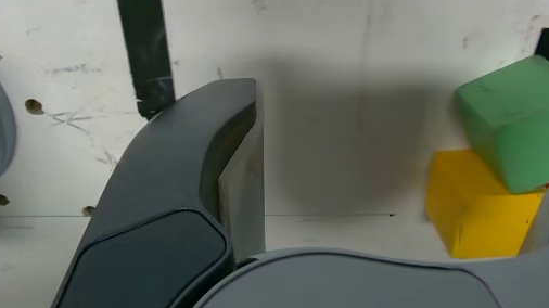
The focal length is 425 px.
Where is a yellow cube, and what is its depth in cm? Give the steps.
Location: (473, 207)
Edge pixels: (452, 256), (491, 171)
Size in the image = √((491 − 452)² + (256 − 171)²) = 94 px
Real size ≈ 4.7 cm
Distance = focal length × real size / size in the image = 425 × 4.7 / 94 = 21.2 cm
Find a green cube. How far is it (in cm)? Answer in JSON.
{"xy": [527, 121], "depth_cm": 17.4}
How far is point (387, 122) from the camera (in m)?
0.22
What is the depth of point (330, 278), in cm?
6.0
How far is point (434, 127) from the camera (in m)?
0.22
